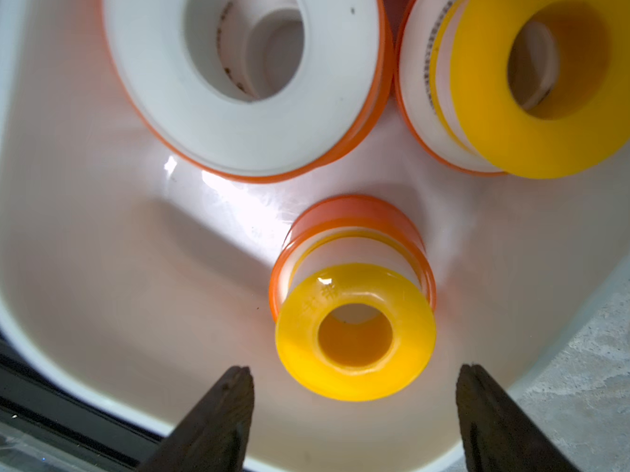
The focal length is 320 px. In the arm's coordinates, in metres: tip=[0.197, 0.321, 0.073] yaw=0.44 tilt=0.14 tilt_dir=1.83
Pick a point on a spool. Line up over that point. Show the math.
Spool: pixel (525, 122)
Where the gripper would land: (348, 341)
Gap right in the image ≈ 0.048 m
Gap up in the image ≈ 0.070 m
Image right, in the arm's axes = (cos(yaw), sin(yaw)) = (cos(0.44), sin(0.44)) = (0.905, 0.426)
Image up, in the arm's axes = (-sin(yaw), cos(yaw)) = (-0.426, 0.905)
Move = gap right × image right + gap up × image up = 0.048 × (0.905, 0.426) + 0.070 × (-0.426, 0.905) = (0.014, 0.084) m
Target = tip + move = (0.197, 0.321) + (0.014, 0.084) = (0.211, 0.405) m
Distance to move = √(0.014² + 0.084²) = 0.085 m
Lined up before moving (within 0.02 m)? 0.085 ≥ 0.02, so no
